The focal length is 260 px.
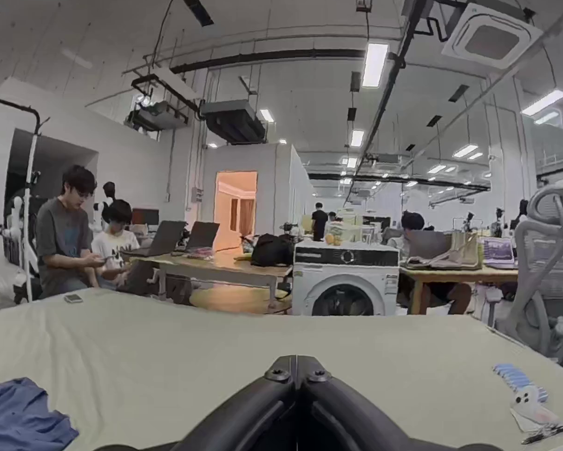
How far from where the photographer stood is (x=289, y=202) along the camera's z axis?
21.258 ft

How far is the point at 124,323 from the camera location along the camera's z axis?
0.818 meters

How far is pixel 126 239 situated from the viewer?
2009 millimetres

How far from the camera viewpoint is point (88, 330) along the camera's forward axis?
0.692m

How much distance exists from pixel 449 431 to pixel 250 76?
7598 mm

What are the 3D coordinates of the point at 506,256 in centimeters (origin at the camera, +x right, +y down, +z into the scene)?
(162.4, 20.0, 143.9)

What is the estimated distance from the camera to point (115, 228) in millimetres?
1909

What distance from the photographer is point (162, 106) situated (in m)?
5.029

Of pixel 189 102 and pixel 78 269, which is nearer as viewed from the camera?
pixel 78 269

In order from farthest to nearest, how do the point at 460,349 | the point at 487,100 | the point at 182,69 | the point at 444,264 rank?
1. the point at 487,100
2. the point at 182,69
3. the point at 444,264
4. the point at 460,349

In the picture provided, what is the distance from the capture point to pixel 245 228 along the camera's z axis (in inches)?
259.69

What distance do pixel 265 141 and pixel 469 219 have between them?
549.9cm

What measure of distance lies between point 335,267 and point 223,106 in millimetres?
4872

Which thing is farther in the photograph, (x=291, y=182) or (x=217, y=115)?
(x=291, y=182)

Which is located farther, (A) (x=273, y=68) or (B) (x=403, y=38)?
(A) (x=273, y=68)

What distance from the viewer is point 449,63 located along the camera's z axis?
187.90 inches

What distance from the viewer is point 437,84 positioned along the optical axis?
18.873 ft

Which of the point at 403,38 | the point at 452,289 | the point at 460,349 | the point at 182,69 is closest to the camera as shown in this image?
the point at 460,349

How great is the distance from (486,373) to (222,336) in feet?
2.697

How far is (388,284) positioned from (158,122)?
243.59 inches

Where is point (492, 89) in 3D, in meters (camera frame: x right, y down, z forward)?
(4.527, -3.088, 4.043)

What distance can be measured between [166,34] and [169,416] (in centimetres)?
684.4

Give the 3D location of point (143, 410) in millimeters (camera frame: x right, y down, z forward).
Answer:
(-276, 352, 384)
